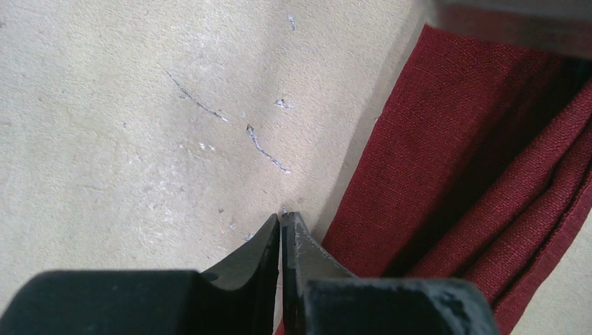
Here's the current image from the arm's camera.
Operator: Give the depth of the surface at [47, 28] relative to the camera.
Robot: 0.136 metres
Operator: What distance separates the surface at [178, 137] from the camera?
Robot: 0.146 metres
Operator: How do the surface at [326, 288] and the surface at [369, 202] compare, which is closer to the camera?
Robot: the surface at [326, 288]
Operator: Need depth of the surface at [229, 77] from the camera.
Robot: 0.142 metres
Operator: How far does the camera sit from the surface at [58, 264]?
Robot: 0.153 metres
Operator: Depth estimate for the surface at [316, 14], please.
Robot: 0.139 metres
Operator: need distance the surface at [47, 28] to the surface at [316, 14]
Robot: 0.123 metres
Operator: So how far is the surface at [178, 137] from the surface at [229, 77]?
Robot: 0.038 metres
